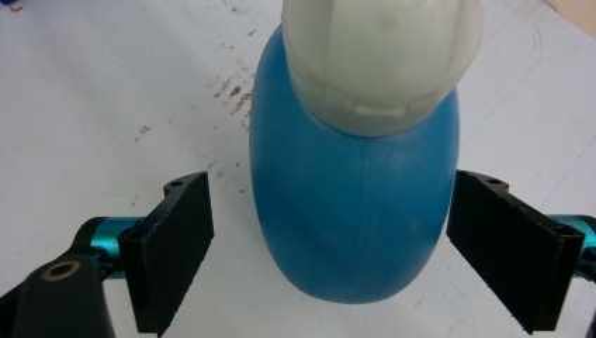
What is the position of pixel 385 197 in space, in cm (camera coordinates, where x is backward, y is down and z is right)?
(-8.4, 0.8, 2.4)

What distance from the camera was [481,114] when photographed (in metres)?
0.252

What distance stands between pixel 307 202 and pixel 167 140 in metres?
0.182

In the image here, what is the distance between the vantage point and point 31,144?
0.811 ft

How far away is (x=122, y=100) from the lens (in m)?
0.257

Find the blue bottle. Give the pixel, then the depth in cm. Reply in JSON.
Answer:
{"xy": [352, 204], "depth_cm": 8.5}

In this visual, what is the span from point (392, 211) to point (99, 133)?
254 mm

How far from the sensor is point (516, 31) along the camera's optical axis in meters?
0.275

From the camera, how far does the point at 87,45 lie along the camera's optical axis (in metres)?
0.273

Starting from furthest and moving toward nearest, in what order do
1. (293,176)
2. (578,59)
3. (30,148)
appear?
(578,59) → (30,148) → (293,176)

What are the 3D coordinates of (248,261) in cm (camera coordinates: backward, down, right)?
(-22.0, 6.7, -3.6)

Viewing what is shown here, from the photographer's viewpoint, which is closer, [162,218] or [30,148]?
[162,218]

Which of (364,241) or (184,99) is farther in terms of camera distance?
(184,99)

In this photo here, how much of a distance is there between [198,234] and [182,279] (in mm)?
16

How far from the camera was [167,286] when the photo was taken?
0.075m

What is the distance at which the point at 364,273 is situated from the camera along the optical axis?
4.59 inches

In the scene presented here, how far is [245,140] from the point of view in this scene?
0.247 m
